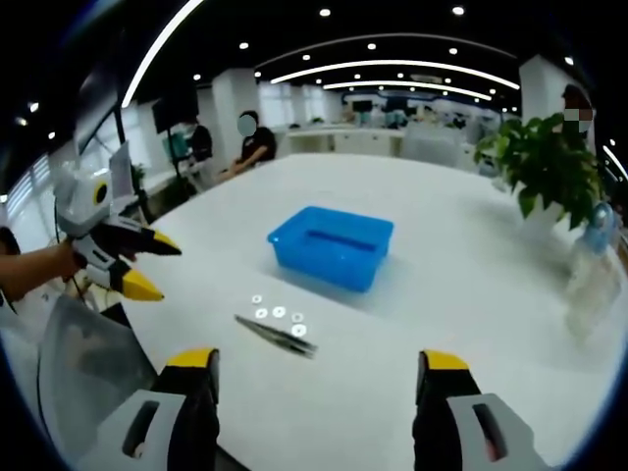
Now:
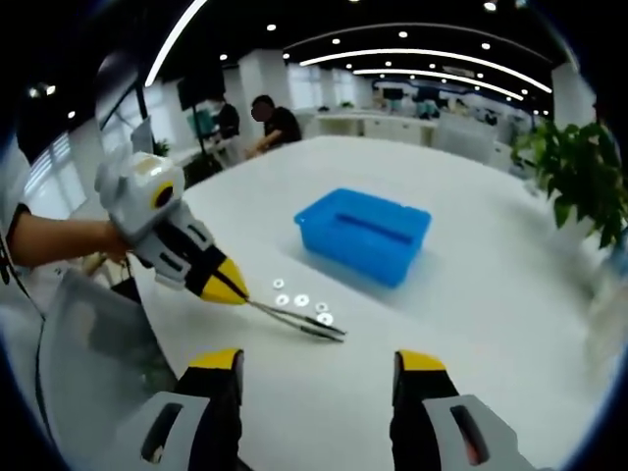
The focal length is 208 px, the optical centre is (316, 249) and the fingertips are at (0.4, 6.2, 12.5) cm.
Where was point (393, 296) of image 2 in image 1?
[364, 301]
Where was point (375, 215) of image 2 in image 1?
[342, 228]
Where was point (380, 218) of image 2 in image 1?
[347, 231]
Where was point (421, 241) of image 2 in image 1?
[387, 249]
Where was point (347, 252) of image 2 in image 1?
[318, 265]
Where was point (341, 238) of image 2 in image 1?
[312, 253]
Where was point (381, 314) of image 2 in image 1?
[354, 319]
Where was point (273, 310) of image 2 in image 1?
[252, 324]
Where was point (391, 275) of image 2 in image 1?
[359, 282]
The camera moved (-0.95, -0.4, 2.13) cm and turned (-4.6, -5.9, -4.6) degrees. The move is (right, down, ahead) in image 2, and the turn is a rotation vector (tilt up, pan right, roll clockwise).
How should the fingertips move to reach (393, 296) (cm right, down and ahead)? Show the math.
Same point in image 1: (364, 301)
Lens distortion: too large to triangulate
Estimated depth ≈ 23.7 cm
Right of the camera ≈ 9.4 cm
Down from the camera ≈ 5.8 cm
Offset = (right, down, depth) - fingertips = (9.4, 5.8, 23.7) - (0.4, 6.2, 12.5) = (9.0, -0.4, 11.2) cm
Would the fingertips close on that exact spot? no
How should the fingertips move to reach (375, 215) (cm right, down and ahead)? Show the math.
Same point in image 1: (342, 228)
Lens distortion: small
Corrected for the turn = (342, 228) rotated by (4.6, 5.9, 4.6) degrees = (367, 214)
Disparity in x = 367 - 375 = -8 px, too small to triangulate
Estimated depth ≈ 32.9 cm
Right of the camera ≈ 9.6 cm
Down from the camera ≈ -5.5 cm
Offset = (right, down, depth) - fingertips = (9.6, -5.5, 32.9) - (0.4, 6.2, 12.5) = (9.2, -11.7, 20.4) cm
Would the fingertips close on that exact spot? no
